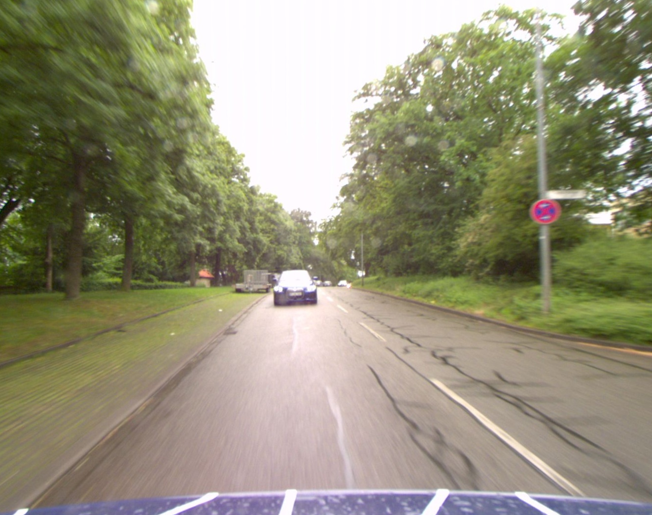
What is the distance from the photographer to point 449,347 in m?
8.90

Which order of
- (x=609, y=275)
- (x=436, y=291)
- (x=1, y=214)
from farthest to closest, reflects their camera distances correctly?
(x=1, y=214) → (x=436, y=291) → (x=609, y=275)

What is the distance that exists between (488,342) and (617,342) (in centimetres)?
225

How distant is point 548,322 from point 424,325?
2942 millimetres

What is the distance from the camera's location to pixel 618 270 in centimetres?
1130

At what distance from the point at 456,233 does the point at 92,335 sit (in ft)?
63.3

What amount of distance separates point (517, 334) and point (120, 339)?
9289 millimetres

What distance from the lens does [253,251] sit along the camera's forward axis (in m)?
44.3

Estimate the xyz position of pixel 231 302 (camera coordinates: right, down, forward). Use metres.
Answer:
(-4.46, 2.13, 20.75)

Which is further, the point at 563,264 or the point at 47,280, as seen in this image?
the point at 47,280

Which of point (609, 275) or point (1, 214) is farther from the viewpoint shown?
point (1, 214)

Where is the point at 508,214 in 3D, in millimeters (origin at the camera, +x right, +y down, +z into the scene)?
(6409, -1518, 16451)

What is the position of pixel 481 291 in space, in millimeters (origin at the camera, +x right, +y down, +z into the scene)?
(5519, 1236, 16572)

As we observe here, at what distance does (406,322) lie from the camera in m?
13.0

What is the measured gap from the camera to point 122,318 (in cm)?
1282

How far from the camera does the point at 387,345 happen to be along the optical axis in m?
9.09

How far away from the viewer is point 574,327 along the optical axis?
9.75 m

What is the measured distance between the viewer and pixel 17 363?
690 cm

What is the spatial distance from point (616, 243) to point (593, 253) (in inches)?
132

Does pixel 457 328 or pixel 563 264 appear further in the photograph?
pixel 563 264

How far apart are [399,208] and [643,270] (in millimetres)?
17407

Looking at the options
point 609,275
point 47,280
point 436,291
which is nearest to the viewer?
point 609,275

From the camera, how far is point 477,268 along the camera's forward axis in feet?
69.0
